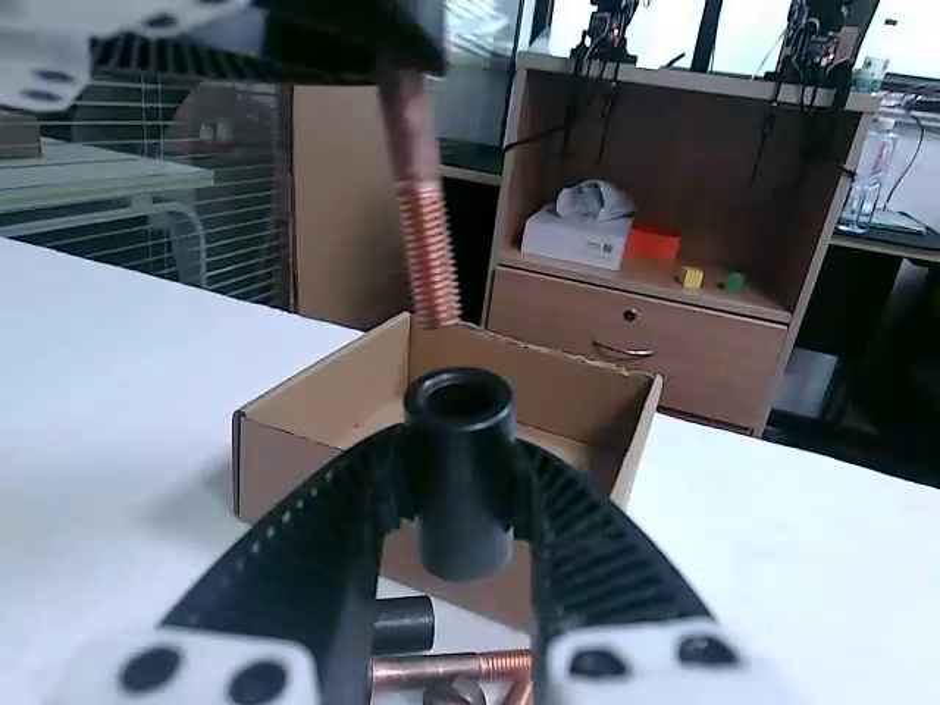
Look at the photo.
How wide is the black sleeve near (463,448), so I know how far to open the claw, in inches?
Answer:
Close to 0.8 inches.
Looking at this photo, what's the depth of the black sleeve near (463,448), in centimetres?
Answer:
Looks like 11.8 centimetres.
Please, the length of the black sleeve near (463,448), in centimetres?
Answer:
It's 4.3 centimetres long.
